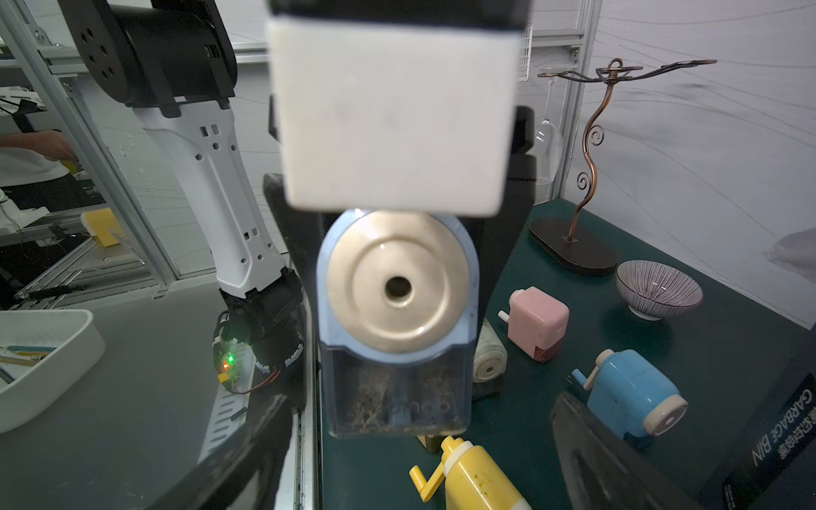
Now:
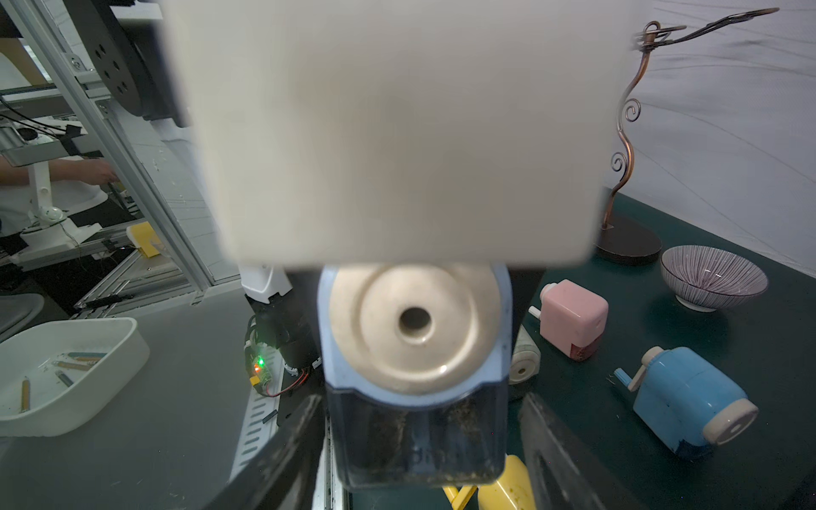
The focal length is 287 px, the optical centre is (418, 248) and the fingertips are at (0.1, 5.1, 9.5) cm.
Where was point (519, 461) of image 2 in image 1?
[483, 450]
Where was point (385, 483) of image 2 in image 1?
[368, 433]
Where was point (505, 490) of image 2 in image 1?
[470, 476]
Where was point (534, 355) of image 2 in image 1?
[501, 355]
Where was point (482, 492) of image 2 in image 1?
[449, 480]
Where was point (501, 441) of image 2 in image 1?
[467, 401]
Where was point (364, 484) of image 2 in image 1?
[350, 434]
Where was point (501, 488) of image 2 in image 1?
[466, 474]
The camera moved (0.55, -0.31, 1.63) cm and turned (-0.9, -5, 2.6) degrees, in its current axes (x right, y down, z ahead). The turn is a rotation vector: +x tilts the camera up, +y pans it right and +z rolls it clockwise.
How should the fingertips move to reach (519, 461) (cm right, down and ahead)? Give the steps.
In image 1: (483, 450)
Lens distortion: small, but non-square pixels can throw off triangulation
Depth ~ 24.6 cm
Right of the camera ~ 8.6 cm
Down from the camera ~ 17.1 cm
From the fingertips = (right, down, depth) - fingertips = (8.6, 17.1, 24.6) - (0.1, 5.1, 9.5) = (8.5, 12.0, 15.1) cm
Would closing now pinch that exact spot? no
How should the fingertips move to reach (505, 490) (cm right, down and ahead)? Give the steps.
In image 1: (470, 476)
Lens distortion: small
Corrected for the turn = (470, 476) rotated by (0.9, 5, -2.6) degrees = (506, 470)
Disparity in y = 470 - 490 = -20 px
Pixels from centre = 470 - 248 = 222 px
Depth = (focal length * move down - pixels from centre * move ahead) / disparity = (287 * (-0.31) - 222 * 1.63) / (-20) = (-88.97 - 361.86) / (-20) = -450.83 / (-20) = 22.5 cm
Right of the camera ~ 6.9 cm
Down from the camera ~ 17.8 cm
From the fingertips = (right, down, depth) - fingertips = (6.9, 17.8, 22.5) - (0.1, 5.1, 9.5) = (6.8, 12.7, 13.0) cm
Would closing now pinch that exact spot? no
